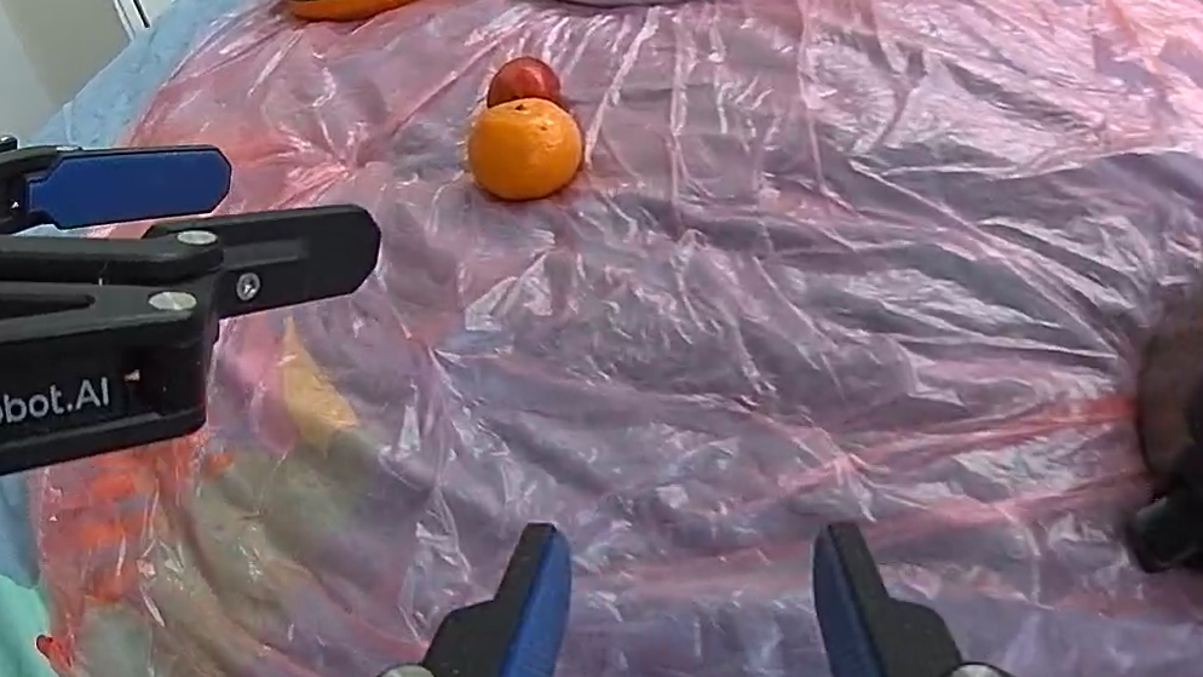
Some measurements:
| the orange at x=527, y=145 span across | 1.8in |
